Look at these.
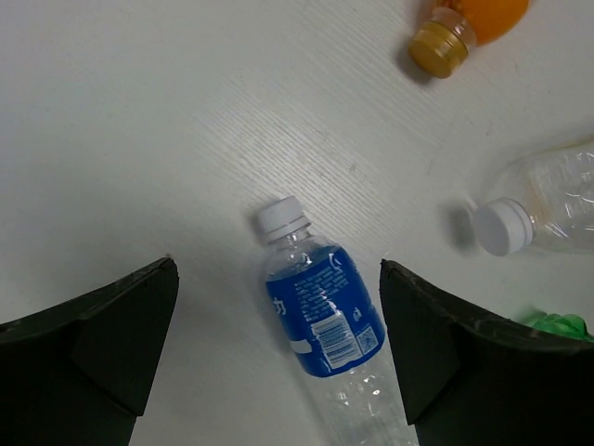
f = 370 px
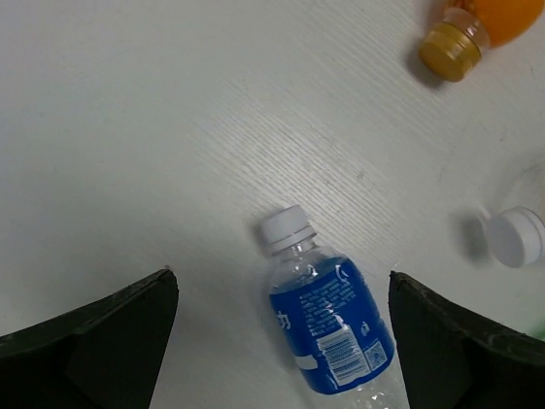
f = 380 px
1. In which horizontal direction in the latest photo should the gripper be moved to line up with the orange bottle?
right
